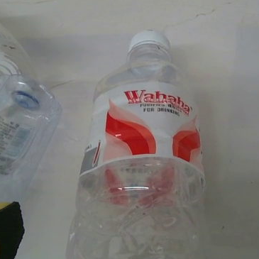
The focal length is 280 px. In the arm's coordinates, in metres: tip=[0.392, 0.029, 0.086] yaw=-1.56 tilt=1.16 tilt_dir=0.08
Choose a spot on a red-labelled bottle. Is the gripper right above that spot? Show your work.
Red-labelled bottle: at (144, 154)
Going straight down, the gripper lands at: (162, 232)
Offset right in the picture ≈ -0.007 m
Offset up in the picture ≈ 0.031 m
Picture right, in the arm's axes = (cos(yaw), sin(yaw)) = (cos(-1.56), sin(-1.56)) = (0.011, -1.000)
Picture up, in the arm's axes = (-sin(yaw), cos(yaw)) = (1.000, 0.011)
Move = offset right × picture right + offset up × picture up = -0.007 × (0.011, -1.000) + 0.031 × (1.000, 0.011) = (0.031, 0.007) m
Goal = tip + move = (0.392, 0.029) + (0.031, 0.007) = (0.423, 0.036) m
Distance to move = √(0.031² + 0.007²) = 0.032 m
Lined up (within 0.02 m)? 0.032 ≥ 0.02, so no
